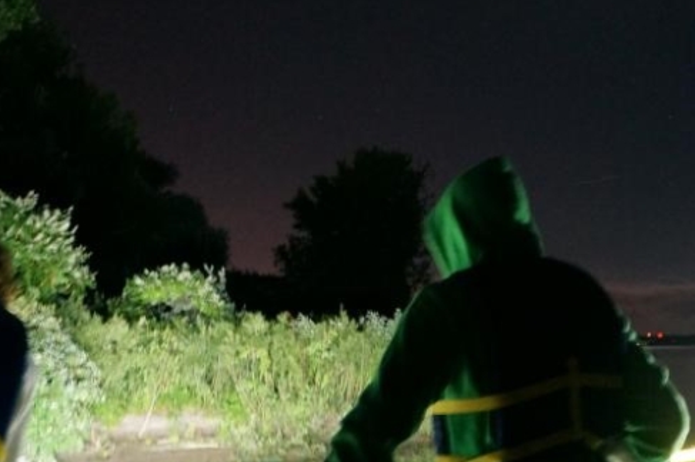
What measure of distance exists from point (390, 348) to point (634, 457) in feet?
2.03

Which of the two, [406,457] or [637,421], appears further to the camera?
[406,457]

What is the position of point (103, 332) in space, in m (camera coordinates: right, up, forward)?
(-3.26, -1.36, 14.76)

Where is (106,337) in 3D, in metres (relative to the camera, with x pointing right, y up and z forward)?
(-3.21, -1.41, 14.73)

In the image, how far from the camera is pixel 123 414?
1507cm

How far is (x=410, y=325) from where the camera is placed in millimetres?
2098

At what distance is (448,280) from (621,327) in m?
0.46

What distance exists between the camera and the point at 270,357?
16516mm

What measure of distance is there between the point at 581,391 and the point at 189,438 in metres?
14.3

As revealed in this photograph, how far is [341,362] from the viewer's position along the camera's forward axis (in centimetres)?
1735

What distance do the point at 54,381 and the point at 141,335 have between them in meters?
2.50

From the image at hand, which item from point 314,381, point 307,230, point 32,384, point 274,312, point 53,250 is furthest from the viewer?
point 307,230

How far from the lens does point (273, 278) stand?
51242 millimetres

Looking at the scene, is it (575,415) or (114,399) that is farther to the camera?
(114,399)

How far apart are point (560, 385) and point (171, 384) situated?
45.1 ft

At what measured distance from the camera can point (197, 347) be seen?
1562 centimetres

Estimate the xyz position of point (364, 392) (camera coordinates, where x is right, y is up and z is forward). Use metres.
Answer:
(0.04, -0.32, 2.15)

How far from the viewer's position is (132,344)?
48.9 ft

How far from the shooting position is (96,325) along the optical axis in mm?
14970

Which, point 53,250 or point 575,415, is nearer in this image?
point 575,415

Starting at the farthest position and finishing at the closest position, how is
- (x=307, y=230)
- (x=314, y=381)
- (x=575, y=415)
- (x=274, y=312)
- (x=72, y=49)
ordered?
(x=307, y=230), (x=274, y=312), (x=72, y=49), (x=314, y=381), (x=575, y=415)

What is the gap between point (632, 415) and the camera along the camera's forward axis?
7.46 feet

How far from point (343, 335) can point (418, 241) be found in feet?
104
